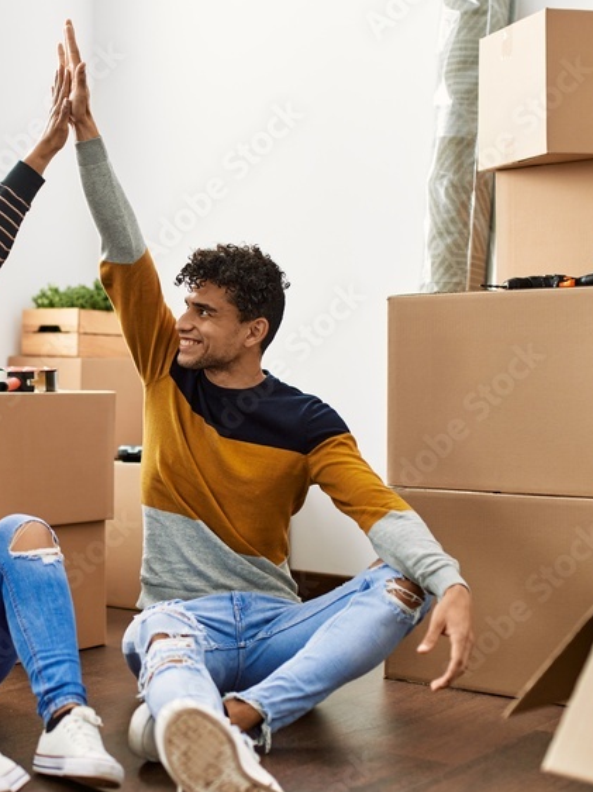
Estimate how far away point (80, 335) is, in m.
4.125
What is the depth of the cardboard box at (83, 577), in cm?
304.5
